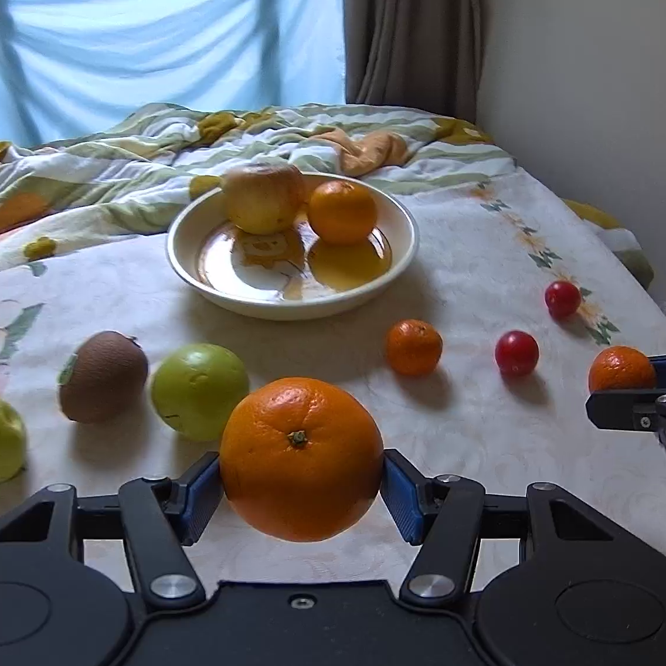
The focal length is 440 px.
Operator: Suppose the image were accidentally flipped horizontally. Would the small orange at column 343, row 211 then show up to the right or left of the round orange at column 619, row 365?
Robot: right
Operator: Which has less clearance from the photo's bottom edge, the small orange at column 343, row 211 or the large orange at column 301, row 447?
Robot: the large orange
Operator: From the camera's view, which side of the round orange at column 619, row 365 should I push, left or right, to slide it toward the large orange at column 301, row 447?
Robot: right
Operator: In a depth map where nearer surfaces are rendered brighter, which of the small orange at column 343, row 211 or the round orange at column 619, row 365 would appear darker?
Robot: the small orange
